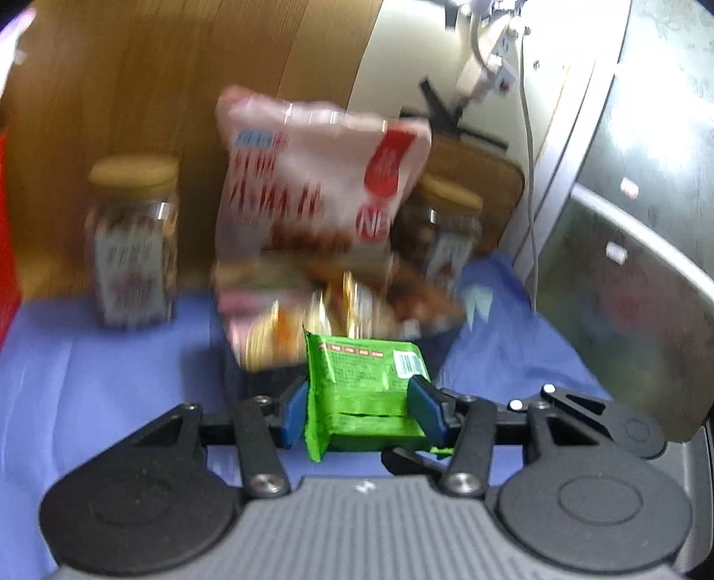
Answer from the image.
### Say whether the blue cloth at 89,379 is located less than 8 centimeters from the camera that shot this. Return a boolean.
false

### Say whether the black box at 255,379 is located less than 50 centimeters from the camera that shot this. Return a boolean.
true

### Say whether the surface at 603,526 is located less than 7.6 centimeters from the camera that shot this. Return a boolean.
true

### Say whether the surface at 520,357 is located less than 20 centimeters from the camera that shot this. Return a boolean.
false

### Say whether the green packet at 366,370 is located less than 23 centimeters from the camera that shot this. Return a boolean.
true

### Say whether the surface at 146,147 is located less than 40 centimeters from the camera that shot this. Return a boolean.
true

